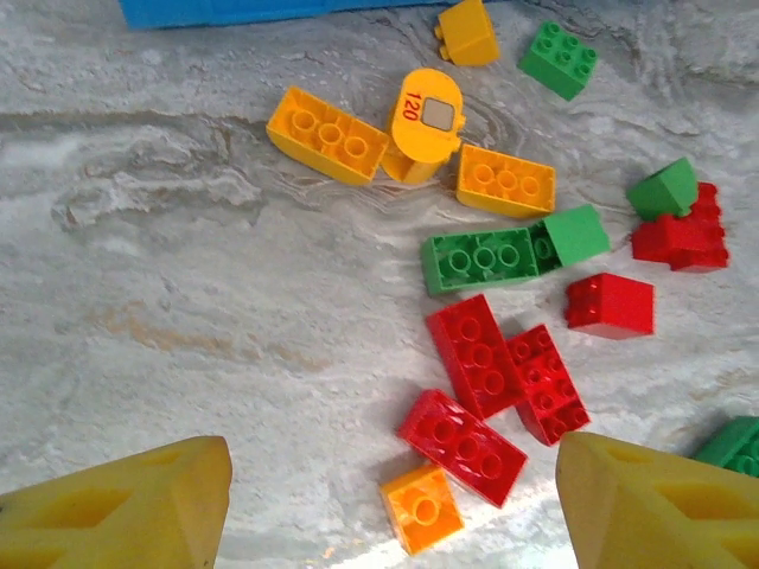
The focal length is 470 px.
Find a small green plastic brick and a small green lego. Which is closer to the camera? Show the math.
Small green plastic brick: at (557, 59), depth ≈ 32.1 cm
Small green lego: at (459, 261), depth ≈ 27.3 cm
Comparison: 27.3 < 32.1
Answer: small green lego
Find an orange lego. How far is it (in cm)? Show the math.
Location: (310, 129)
Endpoints: (275, 112), (378, 166)
Size in the image = √((378 - 275)² + (166 - 112)²) = 116 px
Physical size ≈ 6.5 cm
Depth = focal length × physical size / size in the image = 470 × 6.5 / 116 = 26.3 cm
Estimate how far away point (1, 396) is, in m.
0.21
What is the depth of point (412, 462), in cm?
25.5
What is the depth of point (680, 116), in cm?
36.9
